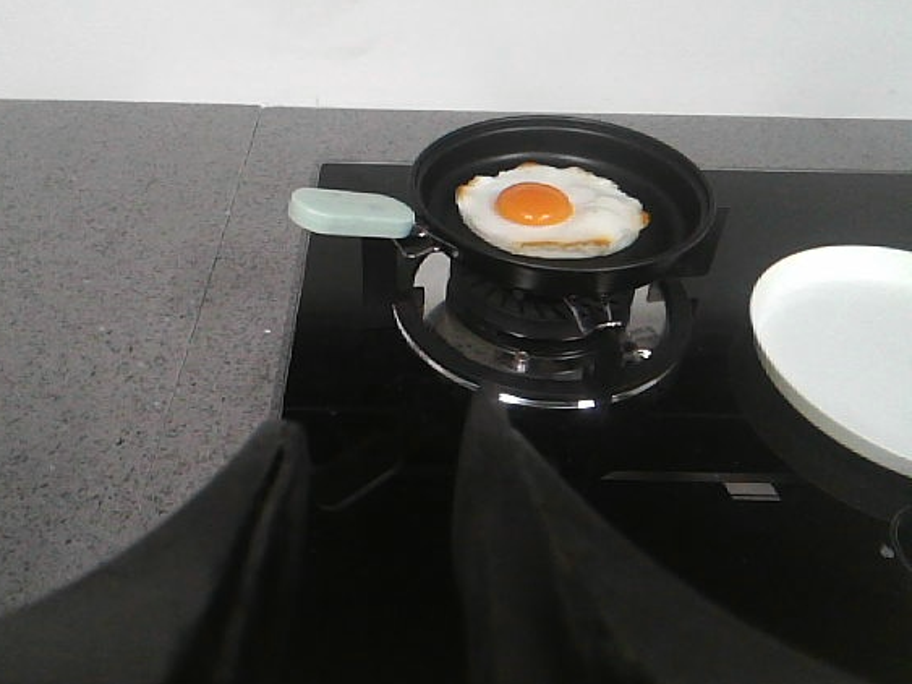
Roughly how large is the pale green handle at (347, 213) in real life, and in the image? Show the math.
True span ≈ 6.1 cm
Edges: (288, 208), (413, 219)
Apparent span = √((413 − 288)² + (219 − 208)²) = 125 px
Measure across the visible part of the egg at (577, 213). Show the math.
True span ≈ 10.6 cm
Edges: (458, 201), (648, 221)
Apparent span = √((648 − 458)² + (221 − 201)²) = 191 px
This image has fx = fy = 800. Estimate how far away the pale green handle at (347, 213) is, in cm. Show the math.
Distance = focal length × true span / apparent span = 800 × 6.1 / 125 = 39.0 cm
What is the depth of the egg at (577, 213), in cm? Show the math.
Distance = focal length × true span / apparent span = 800 × 10.6 / 191 = 44.4 cm
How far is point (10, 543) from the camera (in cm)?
36.4
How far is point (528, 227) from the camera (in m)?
0.43
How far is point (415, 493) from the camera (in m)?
0.38
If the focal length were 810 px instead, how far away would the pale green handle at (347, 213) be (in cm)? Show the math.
Distance = focal length × true span / apparent span = 810 × 6.1 / 125 = 39.5 cm
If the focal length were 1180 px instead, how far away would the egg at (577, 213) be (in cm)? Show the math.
Distance = focal length × true span / apparent span = 1180 × 10.6 / 191 = 65.5 cm
